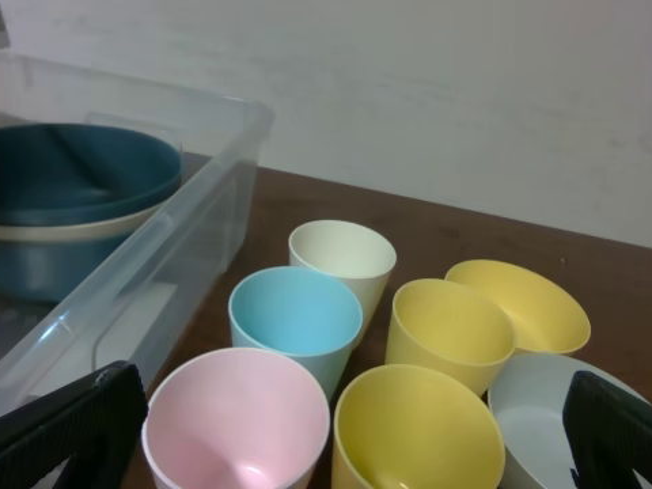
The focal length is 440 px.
How far apart are pixel (114, 95) and pixel (166, 86) in real space, point to point? Reply in plain English.
Measured point to point, pixel (114, 95) and pixel (166, 86) are 2.0in apart.
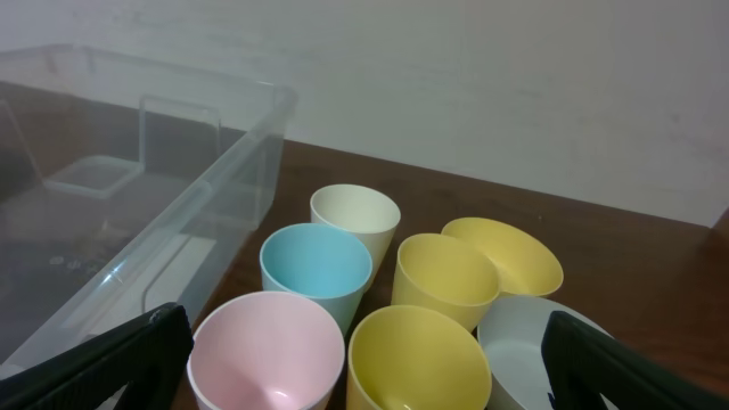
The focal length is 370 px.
How far apart are pixel (677, 231) and pixel (337, 125) in real space, point to point? Reply in plain English.
Measured point to point, pixel (677, 231) and pixel (337, 125) are 22.1in apart.
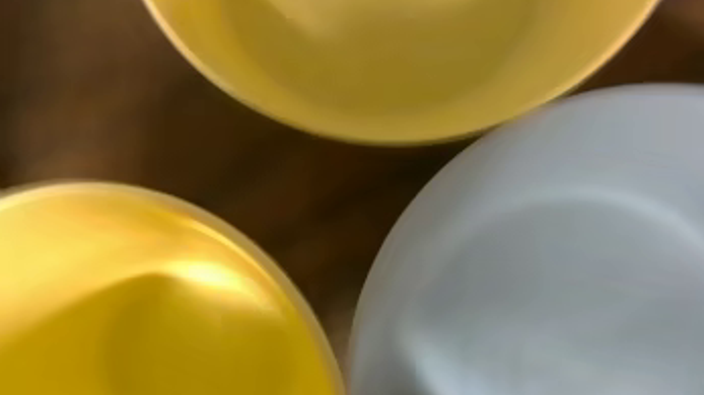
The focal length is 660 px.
How far apart are pixel (329, 122) and pixel (552, 264) in real space, point to point? Reply in plain English.
Measured point to point, pixel (329, 122) and pixel (552, 264) are 2.9in apart.
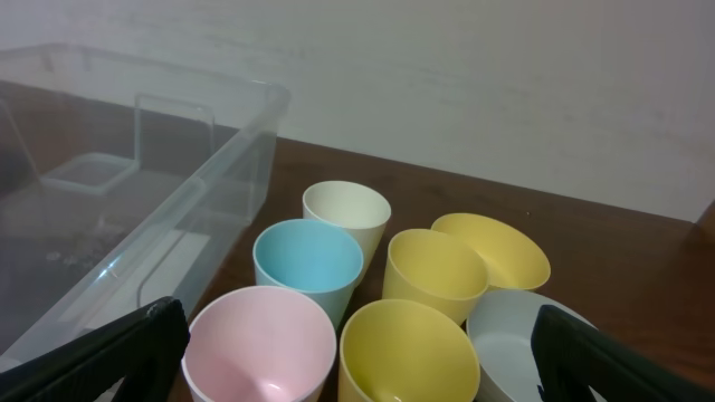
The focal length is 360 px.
How far apart are pixel (658, 354) and pixel (550, 281) in real space, point to point? Reply in plain English.
Measured point to point, pixel (658, 354) and pixel (550, 281) are 4.3in apart.
